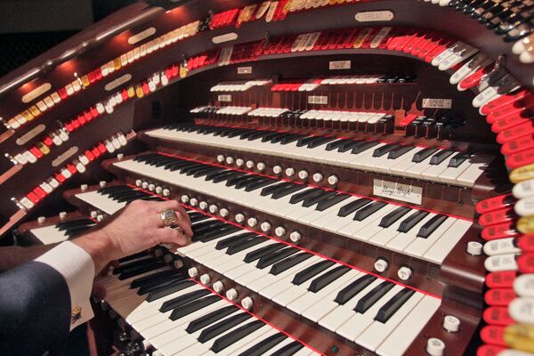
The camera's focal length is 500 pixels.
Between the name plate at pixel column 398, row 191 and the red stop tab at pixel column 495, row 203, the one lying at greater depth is the name plate.
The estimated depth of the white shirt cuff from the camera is 54.7 centimeters.
